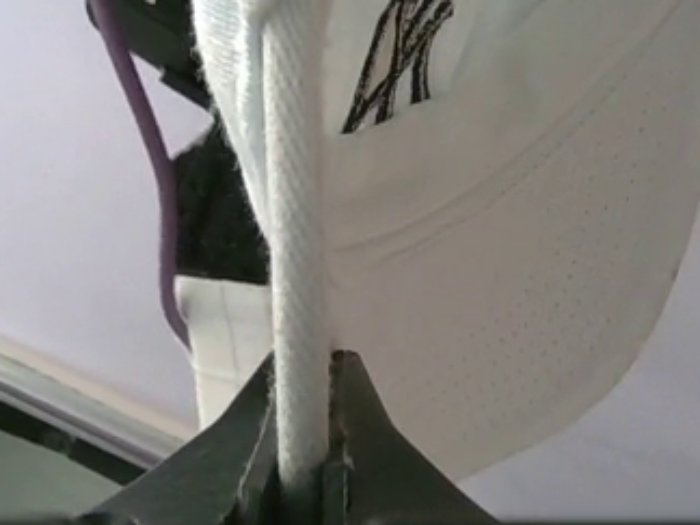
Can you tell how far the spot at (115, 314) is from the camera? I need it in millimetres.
860 millimetres

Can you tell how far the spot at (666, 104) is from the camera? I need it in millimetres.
200 millimetres

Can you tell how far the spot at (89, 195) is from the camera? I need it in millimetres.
796 millimetres

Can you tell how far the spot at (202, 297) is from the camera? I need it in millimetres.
388 millimetres

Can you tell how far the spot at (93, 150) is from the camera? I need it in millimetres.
771 millimetres

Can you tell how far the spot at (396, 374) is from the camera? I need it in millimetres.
190 millimetres

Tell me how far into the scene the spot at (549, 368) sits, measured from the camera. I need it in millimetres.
211 millimetres

